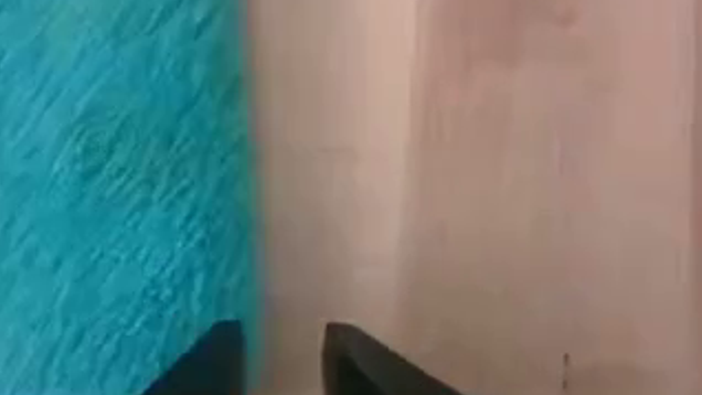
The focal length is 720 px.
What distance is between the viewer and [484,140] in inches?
4.99

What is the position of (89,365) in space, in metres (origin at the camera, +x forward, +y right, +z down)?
(0.111, -0.043, 0.028)

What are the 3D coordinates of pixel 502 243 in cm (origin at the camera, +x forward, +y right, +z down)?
(12.3, 2.4, 0.8)

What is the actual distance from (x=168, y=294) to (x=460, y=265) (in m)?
0.048

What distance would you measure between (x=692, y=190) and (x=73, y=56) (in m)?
0.104

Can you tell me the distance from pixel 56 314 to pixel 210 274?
27 mm

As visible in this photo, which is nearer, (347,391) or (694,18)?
(347,391)

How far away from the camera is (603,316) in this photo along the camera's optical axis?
121 millimetres

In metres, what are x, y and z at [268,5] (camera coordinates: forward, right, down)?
(0.131, -0.016, -0.035)

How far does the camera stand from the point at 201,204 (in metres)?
0.117

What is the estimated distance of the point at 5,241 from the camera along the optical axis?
0.113 m

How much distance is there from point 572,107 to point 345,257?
45 mm

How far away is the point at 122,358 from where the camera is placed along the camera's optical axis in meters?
0.112

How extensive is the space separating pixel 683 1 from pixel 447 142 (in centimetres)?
4.5

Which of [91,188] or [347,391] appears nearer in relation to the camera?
[347,391]

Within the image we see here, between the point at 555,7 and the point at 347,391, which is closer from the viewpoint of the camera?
the point at 347,391

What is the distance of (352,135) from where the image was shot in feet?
0.416

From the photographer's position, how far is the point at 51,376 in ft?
0.361

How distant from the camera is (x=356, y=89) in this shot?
0.128 m

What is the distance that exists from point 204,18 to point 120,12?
0.015 m

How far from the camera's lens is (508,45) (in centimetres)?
13.0
